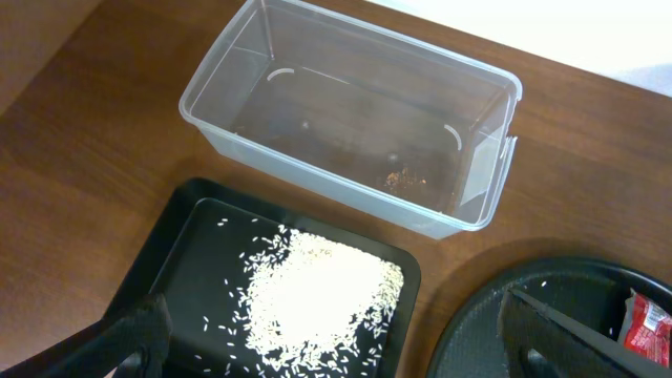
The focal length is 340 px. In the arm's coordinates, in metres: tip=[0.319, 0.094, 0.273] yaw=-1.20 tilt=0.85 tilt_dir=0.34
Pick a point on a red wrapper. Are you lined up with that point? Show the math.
Red wrapper: pixel (647, 321)
Where the gripper would land if lowered straight down: (325, 323)
Offset right in the image: about 0.333 m
Offset up in the image: about 0.005 m
Image right, in the arm's axes = (cos(yaw), sin(yaw)) = (cos(-1.20), sin(-1.20)) = (0.362, -0.932)
Image up, in the arm's axes = (-sin(yaw), cos(yaw)) = (0.932, 0.362)
Move = offset right * image right + offset up * image up = 0.333 * (0.362, -0.932) + 0.005 * (0.932, 0.362) = (0.125, -0.309) m
New position = tip + move = (0.319, 0.094) + (0.125, -0.309) = (0.444, -0.215) m
Distance to move = sqrt(0.125^2 + (-0.309)^2) = 0.333 m
Lined up (within 0.02 m)? 0.333 >= 0.02, so no
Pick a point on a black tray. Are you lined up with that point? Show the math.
Black tray: pixel (187, 258)
Where the gripper would land if lowered straight down: (325, 323)
Offset right in the image: about -0.152 m
Offset up in the image: about 0.064 m
Image right, in the arm's axes = (cos(yaw), sin(yaw)) = (cos(-1.20), sin(-1.20)) = (0.362, -0.932)
Image up, in the arm's axes = (-sin(yaw), cos(yaw)) = (0.932, 0.362)
Move = offset right * image right + offset up * image up = -0.152 * (0.362, -0.932) + 0.064 * (0.932, 0.362) = (0.005, 0.165) m
New position = tip + move = (0.319, 0.094) + (0.005, 0.165) = (0.324, 0.259) m
Distance to move = sqrt(0.005^2 + 0.165^2) = 0.165 m
Lined up (within 0.02 m)? 0.165 >= 0.02, so no
